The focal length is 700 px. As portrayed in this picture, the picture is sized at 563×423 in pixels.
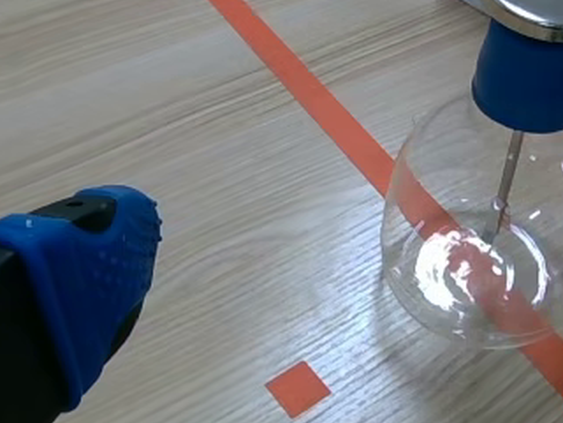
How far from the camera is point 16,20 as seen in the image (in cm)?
45.6

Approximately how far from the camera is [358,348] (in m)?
0.297

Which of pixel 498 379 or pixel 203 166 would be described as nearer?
pixel 498 379

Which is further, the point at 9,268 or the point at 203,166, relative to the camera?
the point at 203,166

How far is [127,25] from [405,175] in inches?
10.00

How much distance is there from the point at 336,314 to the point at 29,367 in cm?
22.7

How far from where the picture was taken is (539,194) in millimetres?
235

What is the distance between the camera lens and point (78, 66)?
0.427m

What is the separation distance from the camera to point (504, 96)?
219 mm

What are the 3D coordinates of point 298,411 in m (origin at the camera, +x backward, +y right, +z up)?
(-0.280, 0.007, -0.081)

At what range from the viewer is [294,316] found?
12.19 inches

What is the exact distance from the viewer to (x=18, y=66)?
428 millimetres

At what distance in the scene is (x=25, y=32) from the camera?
44.8 centimetres

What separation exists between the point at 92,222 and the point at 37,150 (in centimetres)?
30.2

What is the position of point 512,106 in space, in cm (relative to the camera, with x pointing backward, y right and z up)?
(-22.0, 7.6, 3.4)

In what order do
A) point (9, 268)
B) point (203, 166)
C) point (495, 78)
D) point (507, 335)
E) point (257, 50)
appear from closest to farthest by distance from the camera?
1. point (9, 268)
2. point (495, 78)
3. point (507, 335)
4. point (203, 166)
5. point (257, 50)

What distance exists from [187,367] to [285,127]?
0.490 feet
